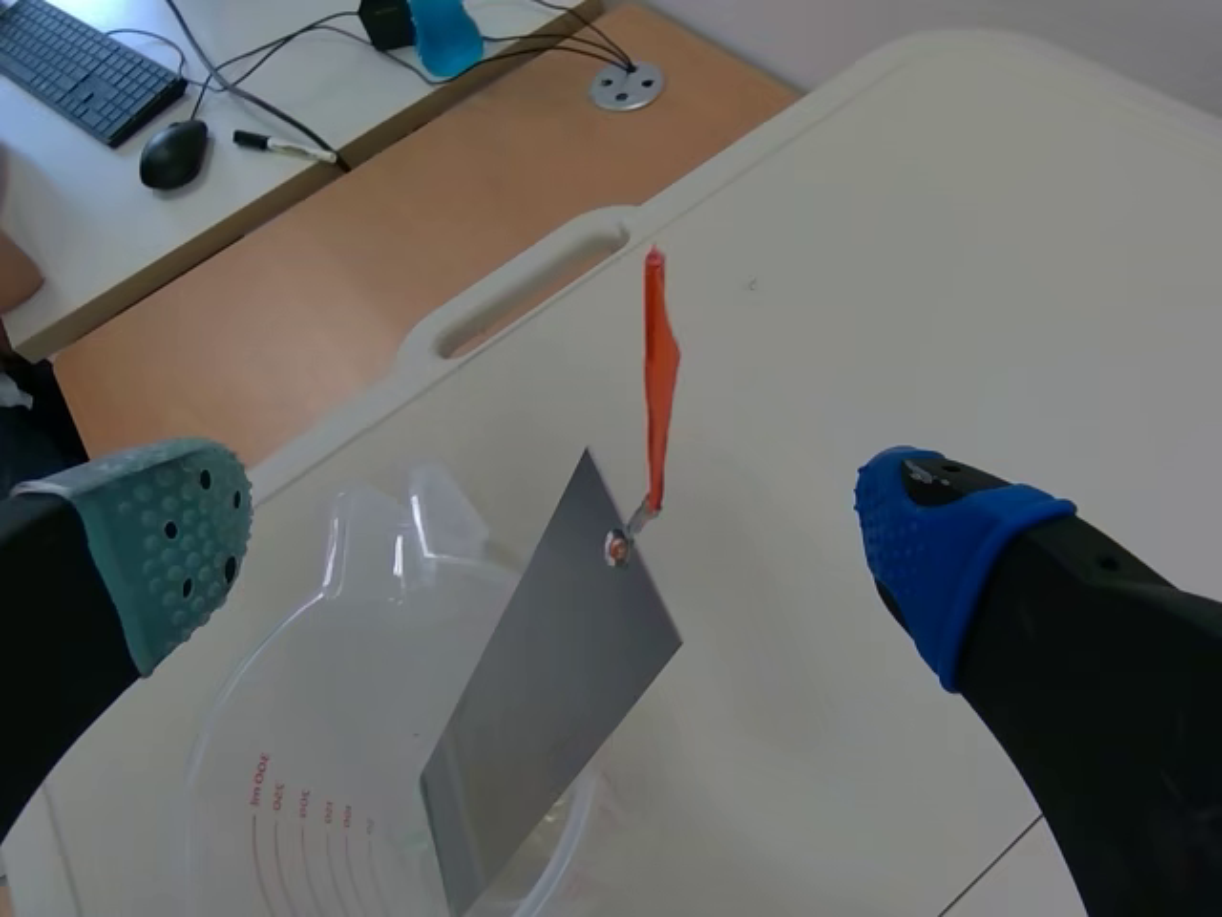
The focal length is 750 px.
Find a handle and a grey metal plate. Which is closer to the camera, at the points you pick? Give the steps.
Handle: at (600, 230), depth ≈ 35.7 cm
Grey metal plate: at (583, 639), depth ≈ 14.1 cm
Comparison: 14.1 < 35.7
Closer: grey metal plate
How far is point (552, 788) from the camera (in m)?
0.15
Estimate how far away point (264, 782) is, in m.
0.18
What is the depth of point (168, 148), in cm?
76.7
